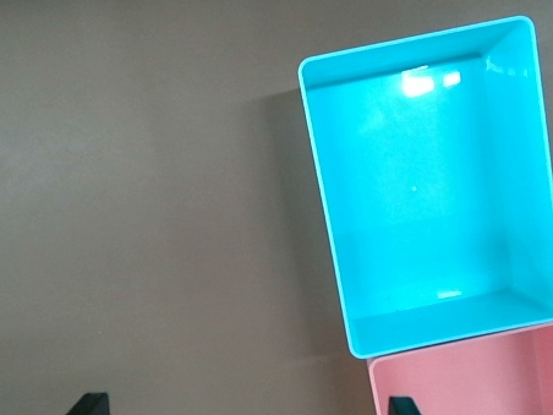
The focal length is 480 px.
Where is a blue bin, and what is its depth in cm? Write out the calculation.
Location: (426, 123)
Edges: (324, 209), (549, 167)
Size in pixels = sqrt((549 - 324)^2 + (209 - 167)^2) = 229 px
Physical size ≈ 25.1 cm
Depth = focal length * physical size / size in pixels = 480 * 25.1 / 229 = 52.6 cm
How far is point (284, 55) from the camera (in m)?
0.571
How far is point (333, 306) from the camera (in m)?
0.609
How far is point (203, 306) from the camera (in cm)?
60.8
